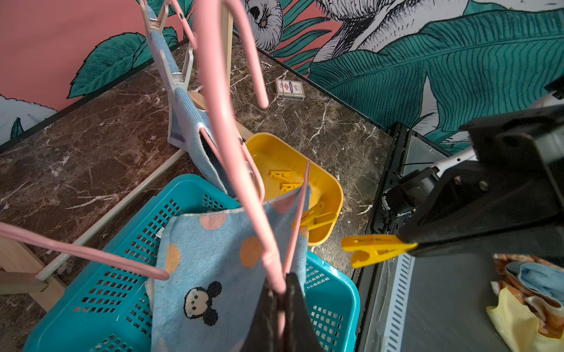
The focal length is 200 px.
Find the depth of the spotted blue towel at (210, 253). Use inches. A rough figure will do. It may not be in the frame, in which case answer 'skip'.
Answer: about 12 inches
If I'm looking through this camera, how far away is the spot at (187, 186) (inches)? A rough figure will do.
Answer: about 13 inches
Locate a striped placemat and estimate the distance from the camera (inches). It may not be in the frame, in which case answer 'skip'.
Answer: skip
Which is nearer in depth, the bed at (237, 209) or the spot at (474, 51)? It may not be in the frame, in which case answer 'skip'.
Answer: skip
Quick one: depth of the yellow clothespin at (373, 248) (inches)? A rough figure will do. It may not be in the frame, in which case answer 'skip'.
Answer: about 6 inches
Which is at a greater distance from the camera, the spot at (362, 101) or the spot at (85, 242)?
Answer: the spot at (362, 101)
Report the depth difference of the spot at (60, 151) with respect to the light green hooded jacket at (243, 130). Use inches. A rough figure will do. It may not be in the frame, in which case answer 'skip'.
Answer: skip
